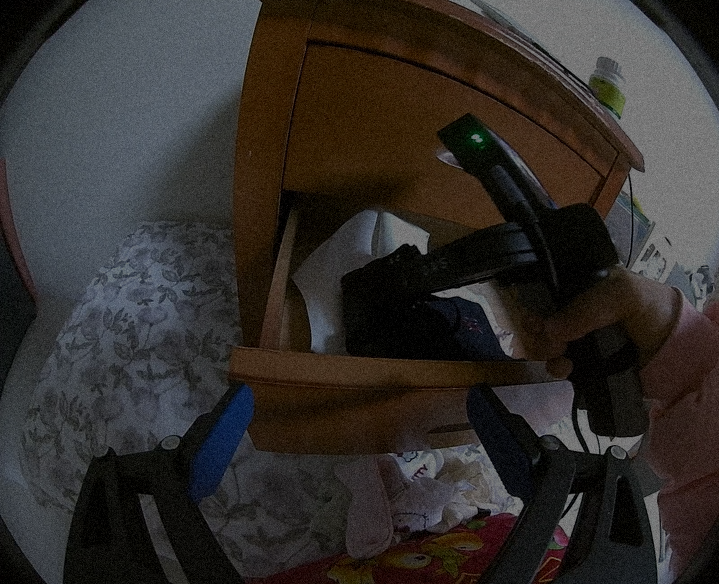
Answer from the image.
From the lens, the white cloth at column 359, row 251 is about 0.276 m away.
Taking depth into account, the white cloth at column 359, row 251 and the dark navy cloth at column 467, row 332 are 0.134 m apart.
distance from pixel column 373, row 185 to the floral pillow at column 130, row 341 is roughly 0.454 m
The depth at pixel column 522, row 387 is 0.152 m.
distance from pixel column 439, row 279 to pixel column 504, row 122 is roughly 0.203 m
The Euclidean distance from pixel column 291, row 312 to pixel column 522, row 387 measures 0.208 m.
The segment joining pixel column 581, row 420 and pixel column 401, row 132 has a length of 0.700 m.
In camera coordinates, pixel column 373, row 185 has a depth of 0.248 m.
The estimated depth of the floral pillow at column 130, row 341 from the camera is 0.352 m.
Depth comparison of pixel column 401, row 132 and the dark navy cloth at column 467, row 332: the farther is the dark navy cloth at column 467, row 332.
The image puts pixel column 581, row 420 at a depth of 0.457 m.
